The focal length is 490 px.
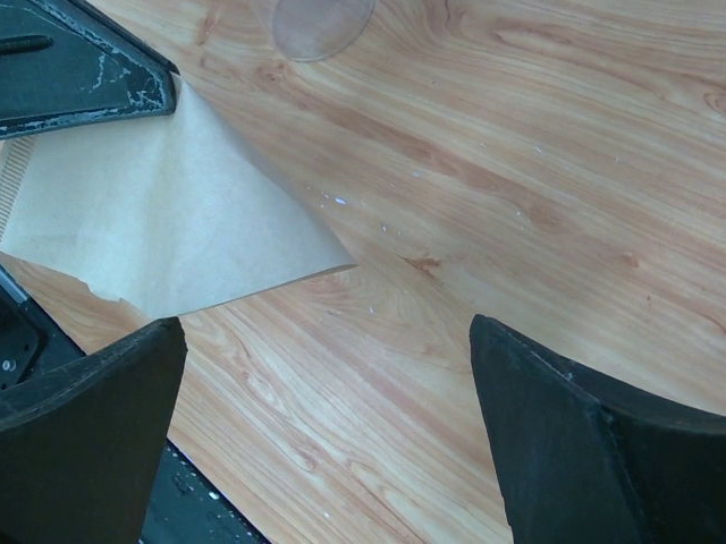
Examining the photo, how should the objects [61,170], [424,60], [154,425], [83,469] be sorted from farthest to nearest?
[424,60]
[61,170]
[154,425]
[83,469]

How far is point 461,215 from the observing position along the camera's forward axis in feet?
1.003

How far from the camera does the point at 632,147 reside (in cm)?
28.2

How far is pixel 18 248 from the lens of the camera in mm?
169

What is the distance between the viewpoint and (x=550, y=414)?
0.316 ft

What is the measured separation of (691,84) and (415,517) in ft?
0.941

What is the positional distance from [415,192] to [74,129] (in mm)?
212

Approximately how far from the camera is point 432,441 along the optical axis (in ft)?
0.943

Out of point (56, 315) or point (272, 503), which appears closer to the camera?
point (272, 503)

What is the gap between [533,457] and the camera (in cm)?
10.5

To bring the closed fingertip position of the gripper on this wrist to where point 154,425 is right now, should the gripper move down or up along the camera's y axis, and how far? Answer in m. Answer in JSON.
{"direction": "down", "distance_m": 0.022}

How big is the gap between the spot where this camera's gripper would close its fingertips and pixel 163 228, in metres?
0.057

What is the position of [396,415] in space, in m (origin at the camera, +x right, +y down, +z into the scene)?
(0.020, 0.087, 0.297)

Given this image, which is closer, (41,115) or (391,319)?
(41,115)

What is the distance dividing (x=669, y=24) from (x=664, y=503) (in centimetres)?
31.1

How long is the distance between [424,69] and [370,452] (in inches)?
9.92

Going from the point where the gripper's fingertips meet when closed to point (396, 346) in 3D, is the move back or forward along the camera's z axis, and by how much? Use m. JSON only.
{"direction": "forward", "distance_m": 0.155}

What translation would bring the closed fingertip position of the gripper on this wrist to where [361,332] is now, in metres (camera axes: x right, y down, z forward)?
(0.015, 0.022, 0.164)

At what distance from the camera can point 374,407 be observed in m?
0.301

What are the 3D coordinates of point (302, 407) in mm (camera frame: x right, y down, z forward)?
(-40, 89, 316)

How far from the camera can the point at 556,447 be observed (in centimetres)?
9.4

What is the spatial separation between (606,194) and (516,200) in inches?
1.86

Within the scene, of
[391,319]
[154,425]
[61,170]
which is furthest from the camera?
[391,319]

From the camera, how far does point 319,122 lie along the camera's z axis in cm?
35.0

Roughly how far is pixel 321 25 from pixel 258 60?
0.057 m

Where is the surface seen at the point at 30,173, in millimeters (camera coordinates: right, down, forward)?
(-112, -33, 154)
